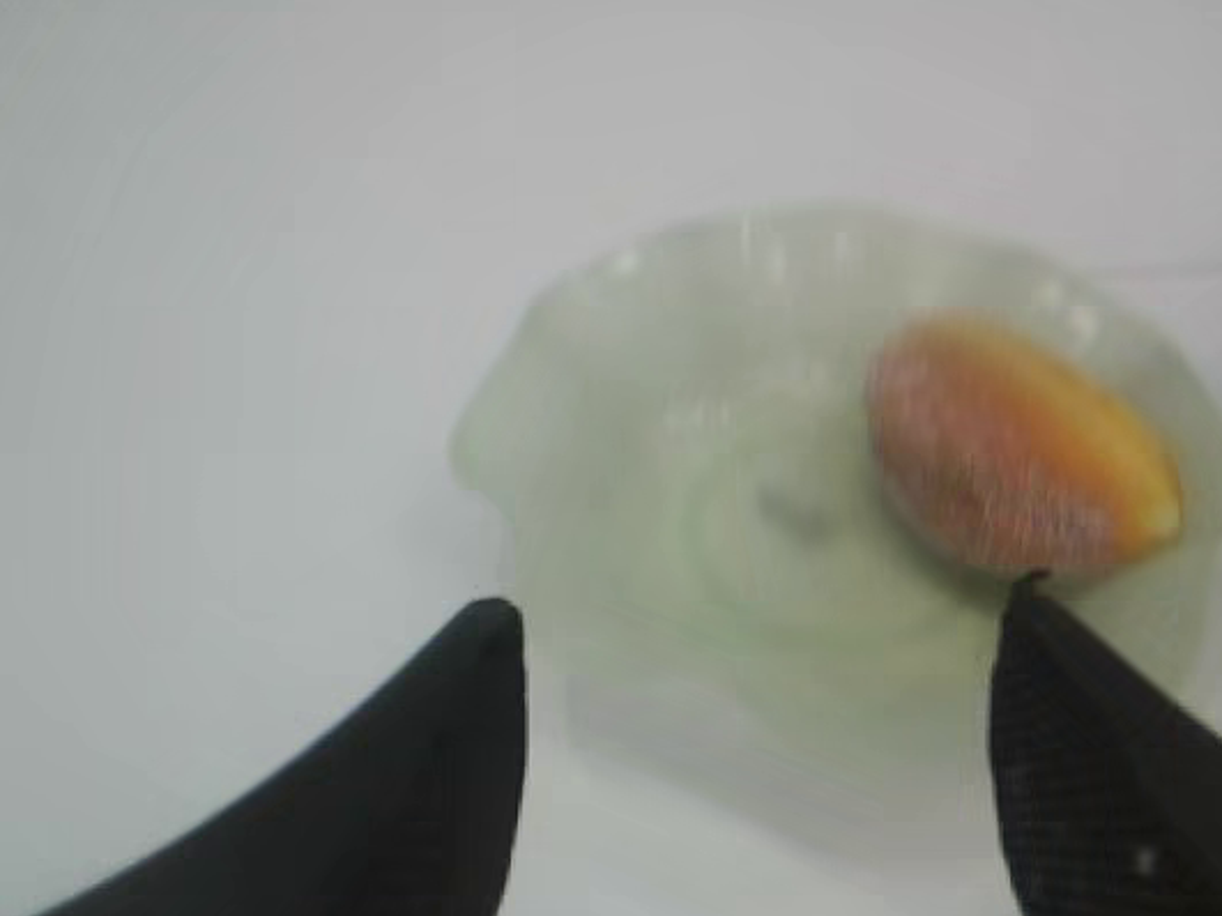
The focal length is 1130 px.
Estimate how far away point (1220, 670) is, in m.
0.328
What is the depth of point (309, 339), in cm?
42.4
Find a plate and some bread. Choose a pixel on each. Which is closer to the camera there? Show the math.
Plate: pixel (661, 433), depth ≈ 37.7 cm
Bread: pixel (1009, 456), depth ≈ 30.1 cm
Compare the depths: 30.1 < 37.7
Closer to the camera: bread
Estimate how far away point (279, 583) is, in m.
0.341
